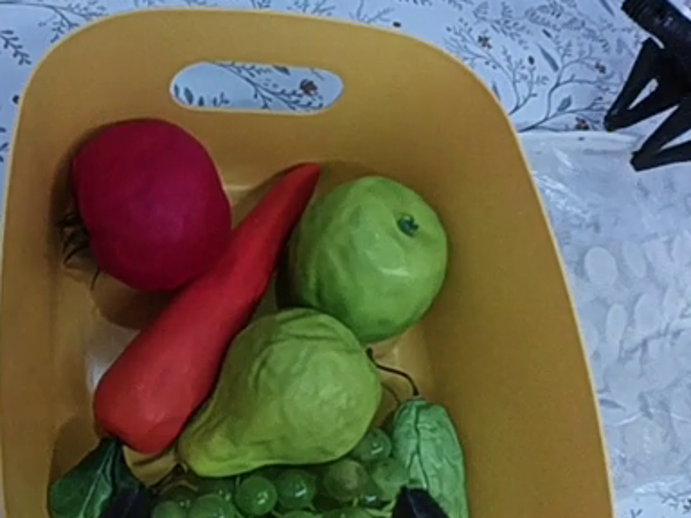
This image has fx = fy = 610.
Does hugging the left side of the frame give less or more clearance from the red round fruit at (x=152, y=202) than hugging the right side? less
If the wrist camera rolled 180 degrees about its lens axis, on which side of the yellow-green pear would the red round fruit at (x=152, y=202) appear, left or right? right
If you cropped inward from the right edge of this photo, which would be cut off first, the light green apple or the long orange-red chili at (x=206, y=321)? the light green apple
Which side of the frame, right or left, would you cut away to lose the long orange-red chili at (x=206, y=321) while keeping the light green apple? left
